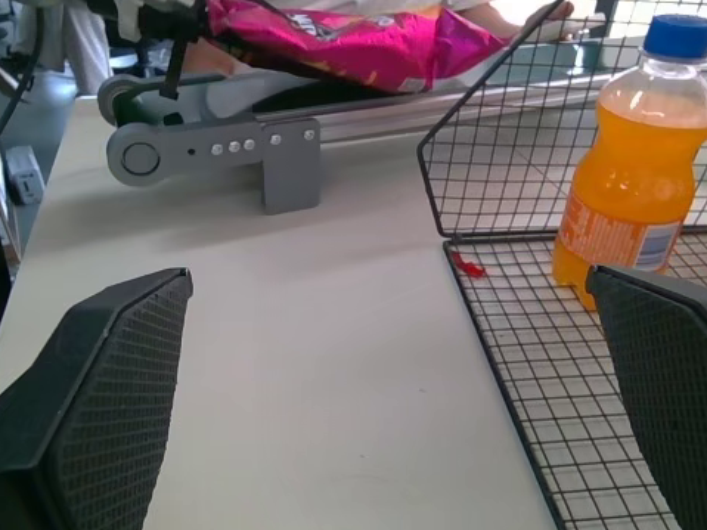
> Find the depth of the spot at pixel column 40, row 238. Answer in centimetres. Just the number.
39.1
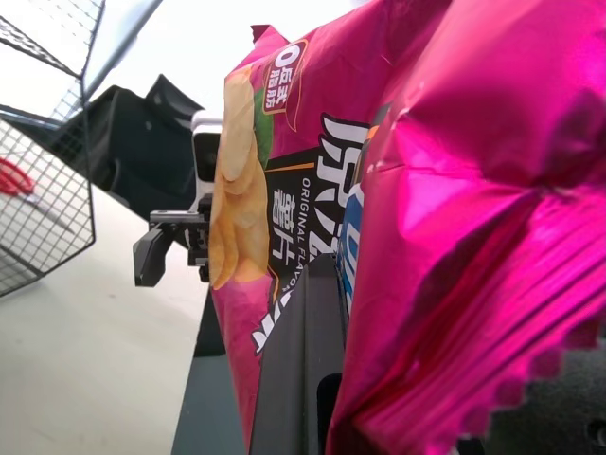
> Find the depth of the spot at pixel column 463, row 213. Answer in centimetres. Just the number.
7.5
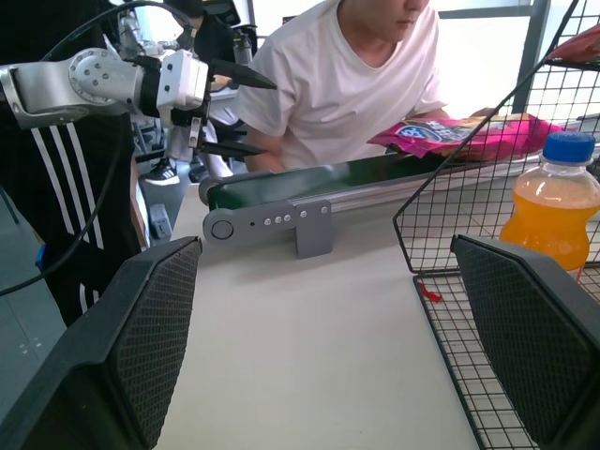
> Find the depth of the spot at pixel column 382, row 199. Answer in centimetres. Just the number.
42.6
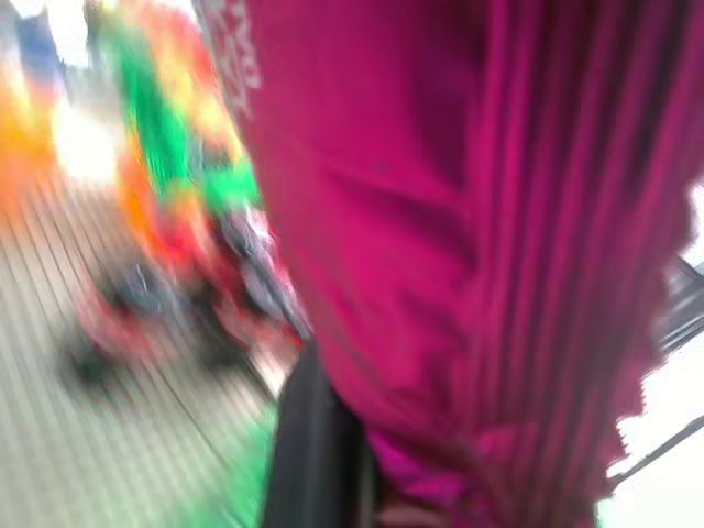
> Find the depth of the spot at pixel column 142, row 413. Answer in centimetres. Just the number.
34.7
